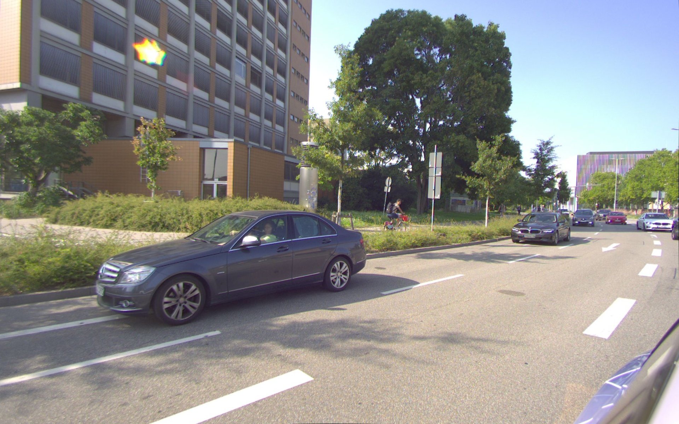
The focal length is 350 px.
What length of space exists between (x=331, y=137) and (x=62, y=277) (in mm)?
6973

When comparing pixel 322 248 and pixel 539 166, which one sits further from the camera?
pixel 539 166

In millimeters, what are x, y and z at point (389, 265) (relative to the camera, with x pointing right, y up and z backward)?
(1415, -1431, -9074)

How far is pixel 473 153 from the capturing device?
88.9ft

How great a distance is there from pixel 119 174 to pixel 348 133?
21145 mm

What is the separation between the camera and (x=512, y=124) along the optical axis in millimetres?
29198

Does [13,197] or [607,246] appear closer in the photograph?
[607,246]

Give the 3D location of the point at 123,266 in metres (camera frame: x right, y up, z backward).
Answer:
(-2.82, -0.76, -4.69)

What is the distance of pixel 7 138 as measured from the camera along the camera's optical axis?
19554 mm

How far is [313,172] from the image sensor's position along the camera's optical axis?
17599 millimetres

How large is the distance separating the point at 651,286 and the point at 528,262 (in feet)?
10.4

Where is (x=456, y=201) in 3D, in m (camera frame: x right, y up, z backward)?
(15.20, 0.77, -43.91)

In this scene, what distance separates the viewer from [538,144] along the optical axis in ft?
92.2

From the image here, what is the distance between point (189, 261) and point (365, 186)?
38.5 m

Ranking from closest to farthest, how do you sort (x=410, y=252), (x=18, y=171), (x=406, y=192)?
(x=410, y=252), (x=18, y=171), (x=406, y=192)

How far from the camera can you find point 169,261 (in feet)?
14.6

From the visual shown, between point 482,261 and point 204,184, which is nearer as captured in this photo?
point 482,261

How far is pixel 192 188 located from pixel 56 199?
7302 millimetres

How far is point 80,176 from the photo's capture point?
25272mm

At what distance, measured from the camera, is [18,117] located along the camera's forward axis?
20.5 metres

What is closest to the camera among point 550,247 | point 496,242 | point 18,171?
point 550,247

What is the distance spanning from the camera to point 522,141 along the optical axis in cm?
3039

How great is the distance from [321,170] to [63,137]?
61.3 ft
